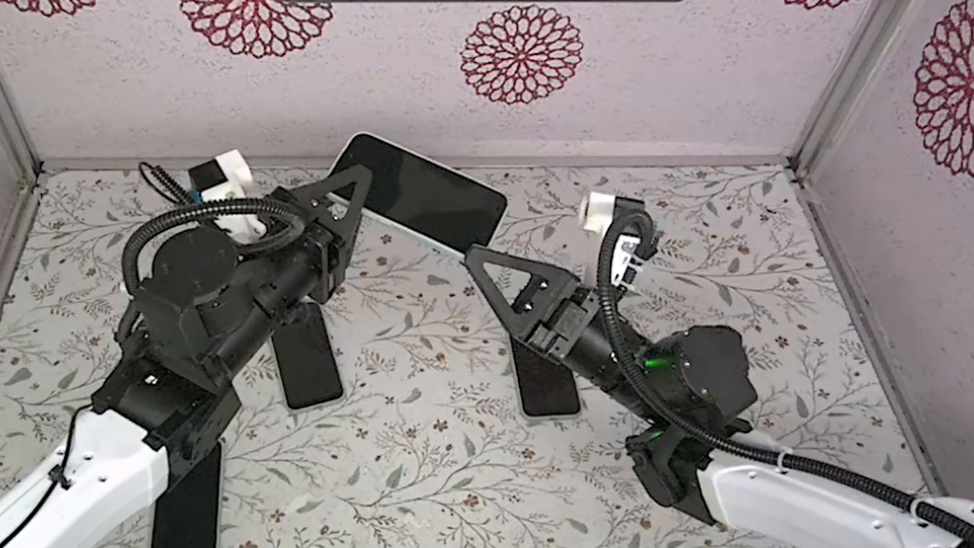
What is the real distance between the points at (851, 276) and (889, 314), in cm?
7.8
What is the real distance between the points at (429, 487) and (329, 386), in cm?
17.5
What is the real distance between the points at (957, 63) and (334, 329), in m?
0.814
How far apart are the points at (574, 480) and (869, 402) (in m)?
0.383
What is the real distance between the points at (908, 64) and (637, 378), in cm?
77.0
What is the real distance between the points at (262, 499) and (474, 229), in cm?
43.2
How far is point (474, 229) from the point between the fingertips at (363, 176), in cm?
10.5
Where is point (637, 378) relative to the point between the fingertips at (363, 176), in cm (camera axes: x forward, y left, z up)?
-12.6, -19.4, -15.1
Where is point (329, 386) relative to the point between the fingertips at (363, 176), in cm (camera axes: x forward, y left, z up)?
30.6, 4.9, -23.2
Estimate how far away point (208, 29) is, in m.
1.102
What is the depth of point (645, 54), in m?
1.145
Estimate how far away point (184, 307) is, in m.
0.521
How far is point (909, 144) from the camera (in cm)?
106.3
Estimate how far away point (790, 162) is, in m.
1.269
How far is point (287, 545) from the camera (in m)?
0.880
